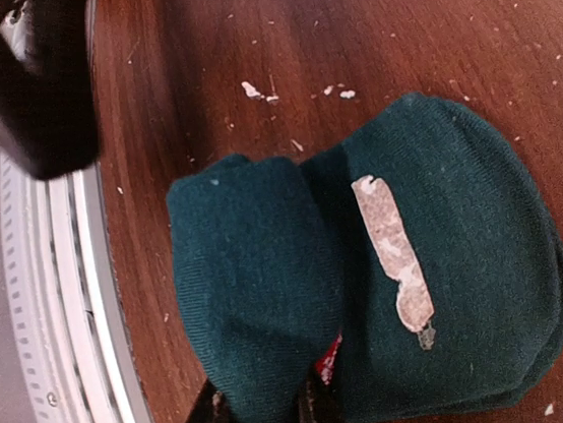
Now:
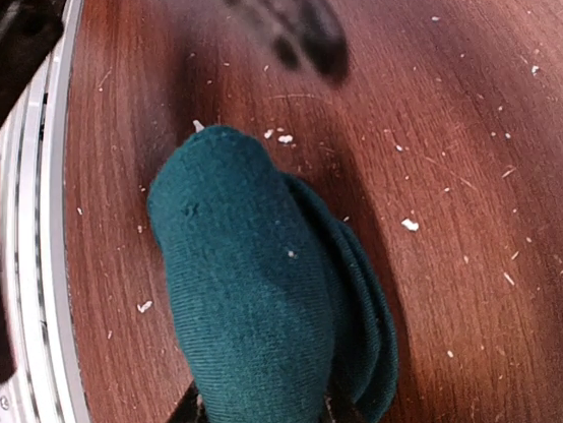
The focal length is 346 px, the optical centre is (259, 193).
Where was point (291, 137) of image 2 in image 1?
[353, 92]
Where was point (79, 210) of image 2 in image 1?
[120, 190]
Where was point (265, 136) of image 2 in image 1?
[325, 93]
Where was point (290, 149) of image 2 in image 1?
[354, 105]
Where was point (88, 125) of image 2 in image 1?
[120, 100]
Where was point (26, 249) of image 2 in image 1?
[63, 238]
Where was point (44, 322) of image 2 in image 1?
[90, 312]
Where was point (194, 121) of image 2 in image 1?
[243, 83]
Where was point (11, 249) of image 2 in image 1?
[46, 238]
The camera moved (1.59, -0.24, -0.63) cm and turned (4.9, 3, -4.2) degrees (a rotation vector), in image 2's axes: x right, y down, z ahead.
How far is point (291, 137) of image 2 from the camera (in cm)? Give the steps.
Same point in image 1: (353, 92)
Lens distortion: too large to triangulate
Depth by eye ≈ 11.5 cm
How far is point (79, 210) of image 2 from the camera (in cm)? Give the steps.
Same point in image 1: (120, 190)
Lens distortion: too large to triangulate
Depth by eye ≈ 15.6 cm
